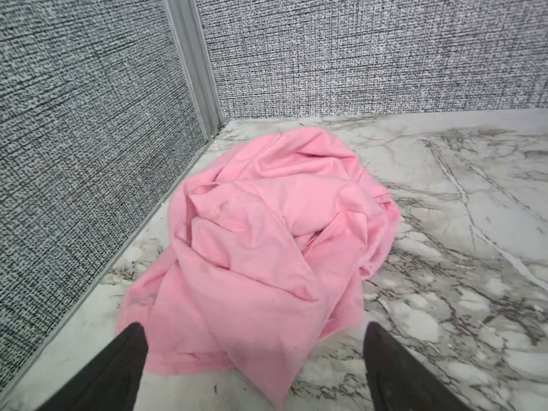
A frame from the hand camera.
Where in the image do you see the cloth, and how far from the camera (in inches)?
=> 261,236, 7in
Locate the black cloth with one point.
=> Not in this picture.
